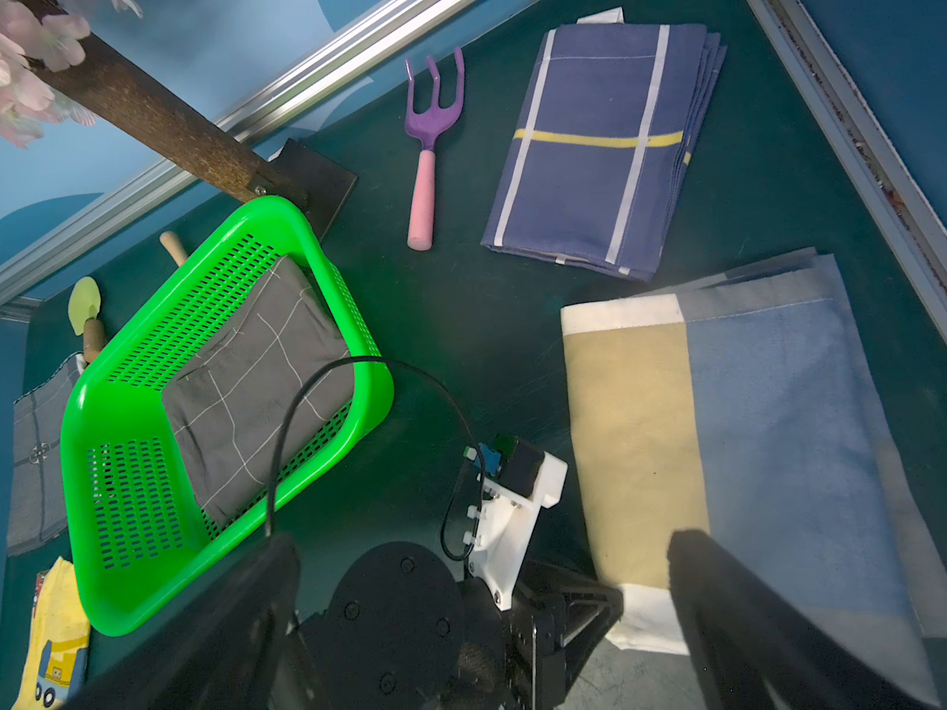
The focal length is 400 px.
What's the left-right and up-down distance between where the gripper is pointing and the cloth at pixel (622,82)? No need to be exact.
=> 136 millimetres right, 125 millimetres up
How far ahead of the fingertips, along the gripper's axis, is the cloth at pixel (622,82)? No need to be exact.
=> approximately 368 millimetres
